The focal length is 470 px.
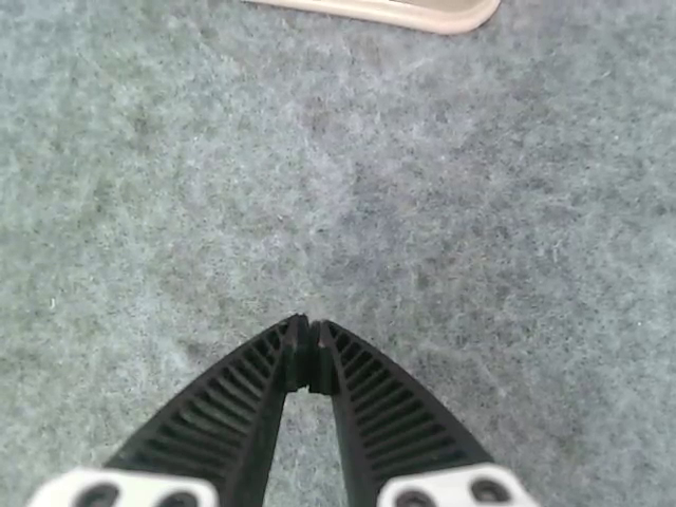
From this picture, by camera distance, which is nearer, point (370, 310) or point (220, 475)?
point (220, 475)

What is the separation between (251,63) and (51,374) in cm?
12.6

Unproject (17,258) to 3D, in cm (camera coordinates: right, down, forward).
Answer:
(-11.4, 0.1, 16.5)

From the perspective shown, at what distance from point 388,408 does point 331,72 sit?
122 mm

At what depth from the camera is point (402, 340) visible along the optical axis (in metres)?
0.15

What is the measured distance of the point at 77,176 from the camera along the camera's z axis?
169 mm

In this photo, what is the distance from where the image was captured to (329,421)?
147mm

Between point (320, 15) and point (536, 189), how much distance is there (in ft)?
0.33

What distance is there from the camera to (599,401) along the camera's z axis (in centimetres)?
14.3

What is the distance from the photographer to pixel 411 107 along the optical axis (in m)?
0.17

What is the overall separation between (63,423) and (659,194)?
0.671 feet

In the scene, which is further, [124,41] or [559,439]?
[124,41]

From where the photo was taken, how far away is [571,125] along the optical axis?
16.1 centimetres

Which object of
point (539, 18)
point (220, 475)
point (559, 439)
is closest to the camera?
point (220, 475)

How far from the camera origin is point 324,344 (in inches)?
4.64

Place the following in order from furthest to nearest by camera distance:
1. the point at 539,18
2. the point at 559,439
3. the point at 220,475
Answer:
the point at 539,18 > the point at 559,439 > the point at 220,475

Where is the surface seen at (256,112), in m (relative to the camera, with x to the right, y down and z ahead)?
(-0.033, -0.050, 0.170)

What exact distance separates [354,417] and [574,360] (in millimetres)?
86

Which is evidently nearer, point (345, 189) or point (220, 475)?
point (220, 475)

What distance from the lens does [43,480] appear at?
149mm

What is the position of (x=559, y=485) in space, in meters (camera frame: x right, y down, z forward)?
(0.061, 0.067, 0.139)

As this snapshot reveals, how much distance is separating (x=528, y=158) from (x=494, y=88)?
28 millimetres

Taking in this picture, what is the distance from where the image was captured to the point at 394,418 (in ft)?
0.30
